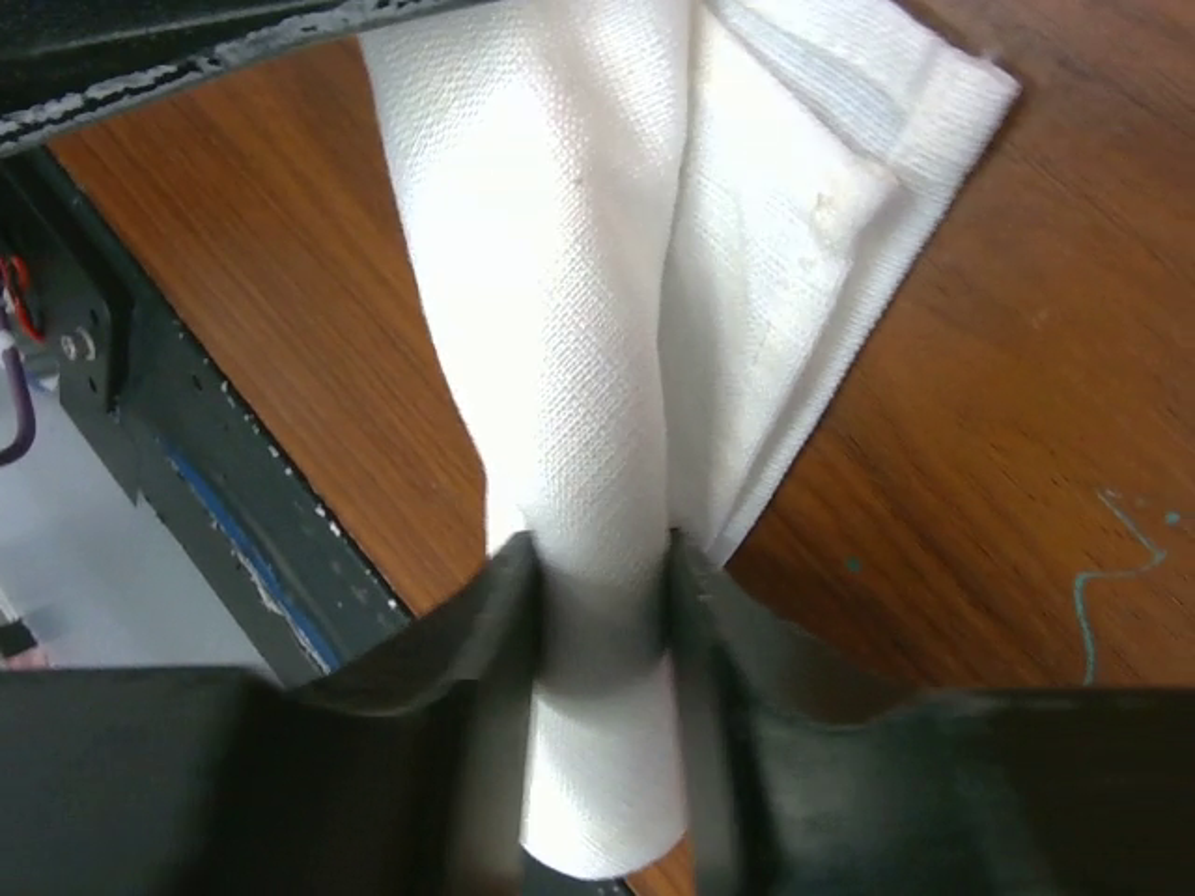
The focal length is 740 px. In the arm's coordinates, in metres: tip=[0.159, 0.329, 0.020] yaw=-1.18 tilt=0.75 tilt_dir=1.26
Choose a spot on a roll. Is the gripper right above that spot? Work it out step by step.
Roll: pixel (577, 280)
Where the gripper would land: (639, 523)
Error right in the image ≈ 0.005 m (measured in the arm's xy plane; from this camera angle, the point appears left of the landing spot)
Error up in the image ≈ 0.055 m
Image right, in the arm's axes = (cos(yaw), sin(yaw)) = (cos(-1.18), sin(-1.18)) = (0.381, -0.925)
Image up, in the arm's axes = (-sin(yaw), cos(yaw)) = (0.925, 0.381)
Move = error right × image right + error up × image up = 0.005 × (0.381, -0.925) + 0.055 × (0.925, 0.381) = (0.053, 0.016) m
Goal = tip + move = (0.159, 0.329) + (0.053, 0.016) = (0.212, 0.345) m
Distance to move = √(0.053² + 0.016²) = 0.055 m
Lined up (within 0.02 m)? 0.055 ≥ 0.02, so no
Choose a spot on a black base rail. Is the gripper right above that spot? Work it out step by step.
Black base rail: pixel (187, 430)
Where the gripper would land: (639, 523)
Error right in the image ≈ -0.205 m
Error up in the image ≈ -0.026 m (measured in the arm's xy plane; from this camera angle, the point appears above the landing spot)
Image right, in the arm's axes = (cos(yaw), sin(yaw)) = (cos(-1.18), sin(-1.18)) = (0.381, -0.925)
Image up, in the arm's axes = (-sin(yaw), cos(yaw)) = (0.925, 0.381)
Move = error right × image right + error up × image up = -0.205 × (0.381, -0.925) + (-0.026) × (0.925, 0.381) = (-0.102, 0.180) m
Goal = tip + move = (0.159, 0.329) + (-0.102, 0.180) = (0.057, 0.509) m
Distance to move = √((-0.102)² + 0.180²) = 0.207 m
Lined up (within 0.02 m)? 0.207 ≥ 0.02, so no
